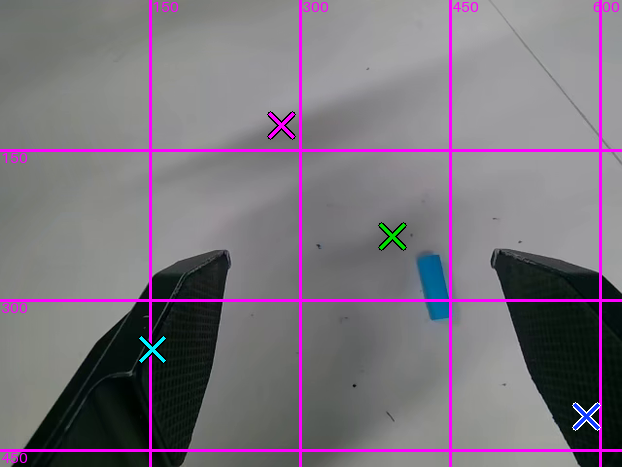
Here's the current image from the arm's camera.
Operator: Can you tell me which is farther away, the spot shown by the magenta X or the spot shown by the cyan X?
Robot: The spot shown by the magenta X is the more distant one.
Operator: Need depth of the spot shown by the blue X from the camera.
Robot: Its depth is about 6.8 centimeters.
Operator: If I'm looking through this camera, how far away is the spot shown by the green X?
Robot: I'd say 20.5 centimeters.
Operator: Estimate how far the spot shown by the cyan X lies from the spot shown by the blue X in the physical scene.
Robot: The distance is about 7.6 centimeters.
